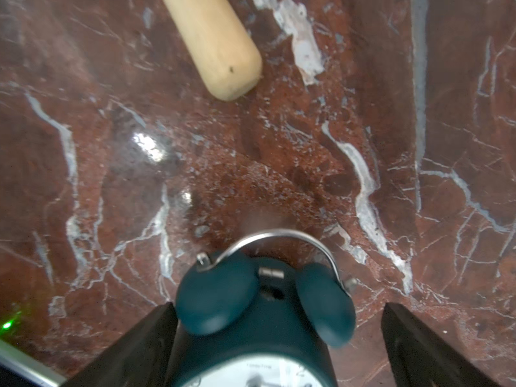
The wooden handle sideways from the fingers: how far?

0.7 inches to the left.

How far are the gripper fingertips from the teal alarm?

0.3 inches.

At what distance from the camera does the wooden handle appear?
A: 1.9 inches
B: 4.1 inches
C: 2.8 inches
D: 6.1 inches

C

